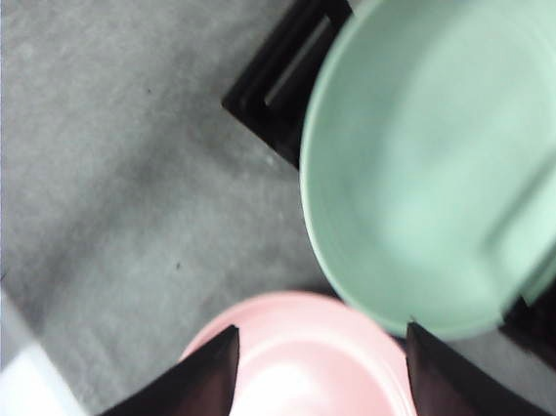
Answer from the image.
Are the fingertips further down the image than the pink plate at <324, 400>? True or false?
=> false
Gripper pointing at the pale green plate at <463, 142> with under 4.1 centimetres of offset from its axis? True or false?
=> false
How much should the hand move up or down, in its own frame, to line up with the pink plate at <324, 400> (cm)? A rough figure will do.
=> down 16 centimetres
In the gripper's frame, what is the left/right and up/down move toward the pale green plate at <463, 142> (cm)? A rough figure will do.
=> right 8 centimetres / up 3 centimetres
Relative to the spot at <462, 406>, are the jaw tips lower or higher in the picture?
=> higher
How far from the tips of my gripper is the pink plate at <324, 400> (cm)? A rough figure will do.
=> 21 centimetres
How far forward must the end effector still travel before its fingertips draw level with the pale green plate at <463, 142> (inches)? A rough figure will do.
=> 6 inches
